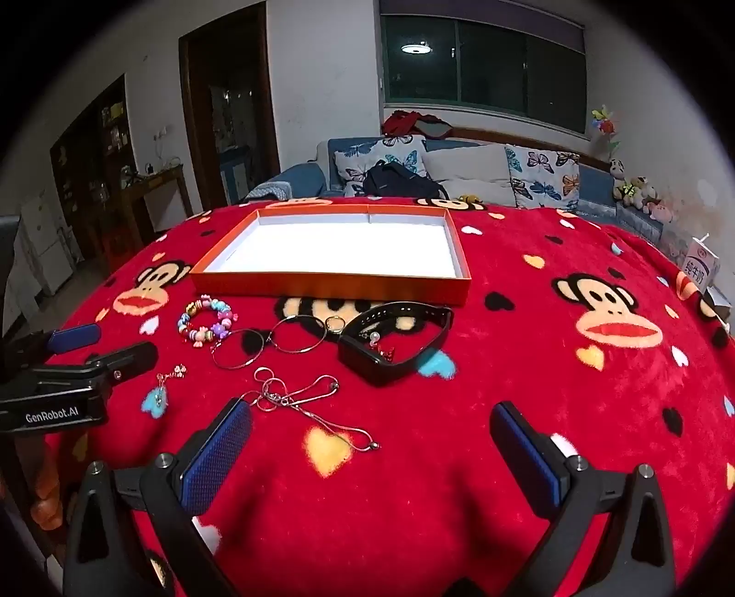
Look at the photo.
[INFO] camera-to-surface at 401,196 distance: 1.3 m
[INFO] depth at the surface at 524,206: 1.5 m
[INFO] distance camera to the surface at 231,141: 3.1 m
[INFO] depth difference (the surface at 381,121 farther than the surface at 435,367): 1.5 m
